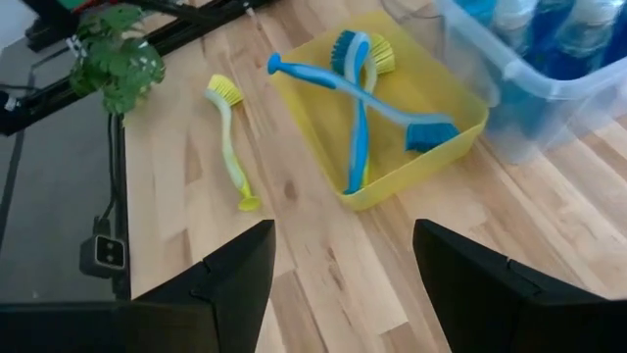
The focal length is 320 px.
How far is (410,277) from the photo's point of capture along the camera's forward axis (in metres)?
0.340

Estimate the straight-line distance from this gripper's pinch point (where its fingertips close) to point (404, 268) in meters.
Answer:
0.264

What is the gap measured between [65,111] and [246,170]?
519 millimetres

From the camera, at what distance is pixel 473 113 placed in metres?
0.354

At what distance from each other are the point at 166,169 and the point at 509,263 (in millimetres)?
532

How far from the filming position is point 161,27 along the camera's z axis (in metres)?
0.704

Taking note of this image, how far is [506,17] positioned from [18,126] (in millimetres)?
926

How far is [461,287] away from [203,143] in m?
0.502

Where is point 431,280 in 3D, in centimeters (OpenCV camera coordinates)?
(3.3, 3.2, 9.4)

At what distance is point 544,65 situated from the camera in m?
0.310

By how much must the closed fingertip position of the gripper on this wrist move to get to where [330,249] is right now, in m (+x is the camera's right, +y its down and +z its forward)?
(0.003, 0.070, 0.269)

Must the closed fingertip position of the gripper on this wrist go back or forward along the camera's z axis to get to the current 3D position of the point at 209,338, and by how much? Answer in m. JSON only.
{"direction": "back", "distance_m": 0.052}

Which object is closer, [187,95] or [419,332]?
[419,332]

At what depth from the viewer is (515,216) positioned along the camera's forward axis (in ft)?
1.116

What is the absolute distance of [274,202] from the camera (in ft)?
1.411

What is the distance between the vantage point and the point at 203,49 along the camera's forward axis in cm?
64.7

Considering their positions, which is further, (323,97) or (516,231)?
(323,97)

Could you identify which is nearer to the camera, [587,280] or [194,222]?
[587,280]

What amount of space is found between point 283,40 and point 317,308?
0.468 m

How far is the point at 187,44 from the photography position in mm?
673

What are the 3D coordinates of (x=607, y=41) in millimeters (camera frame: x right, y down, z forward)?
(252, -116, 277)

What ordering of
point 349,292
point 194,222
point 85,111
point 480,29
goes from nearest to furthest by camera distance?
1. point 480,29
2. point 349,292
3. point 194,222
4. point 85,111

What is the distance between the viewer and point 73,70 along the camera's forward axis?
569mm

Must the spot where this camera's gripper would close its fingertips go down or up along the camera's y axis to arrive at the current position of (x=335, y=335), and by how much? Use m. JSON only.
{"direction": "down", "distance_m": 0.151}

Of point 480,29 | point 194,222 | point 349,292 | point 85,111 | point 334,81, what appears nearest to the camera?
point 480,29

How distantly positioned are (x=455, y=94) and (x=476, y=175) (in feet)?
0.322

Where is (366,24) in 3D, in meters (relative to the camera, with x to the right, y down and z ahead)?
(0.070, -0.223, 0.471)
